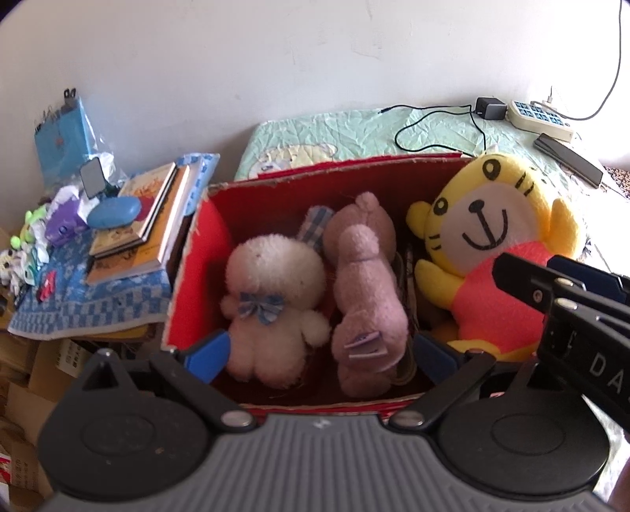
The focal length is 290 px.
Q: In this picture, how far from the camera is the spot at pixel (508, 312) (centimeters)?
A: 15.9 centimeters.
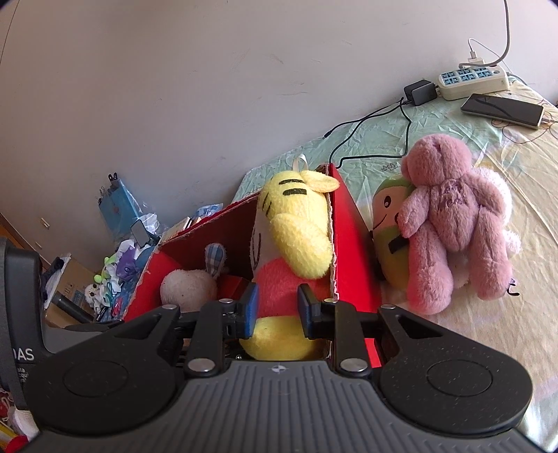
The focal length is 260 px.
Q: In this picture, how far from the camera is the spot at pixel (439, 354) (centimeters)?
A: 5.4 centimeters.
